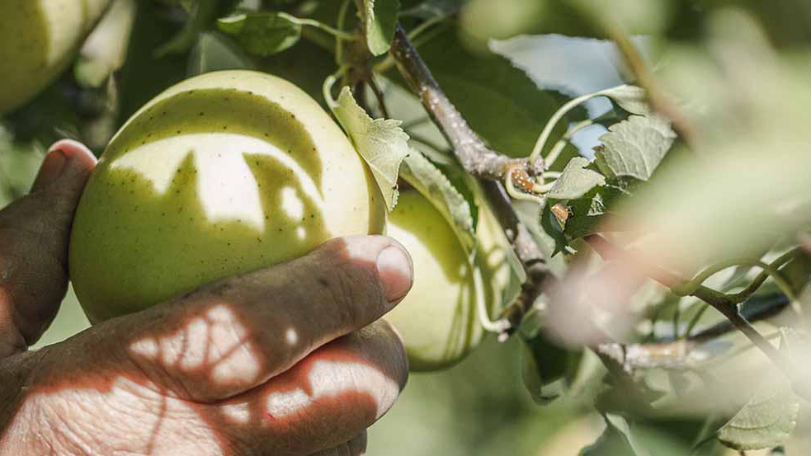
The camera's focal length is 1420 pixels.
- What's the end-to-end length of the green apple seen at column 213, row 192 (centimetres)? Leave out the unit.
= 7
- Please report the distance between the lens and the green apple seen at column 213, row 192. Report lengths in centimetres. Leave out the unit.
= 34
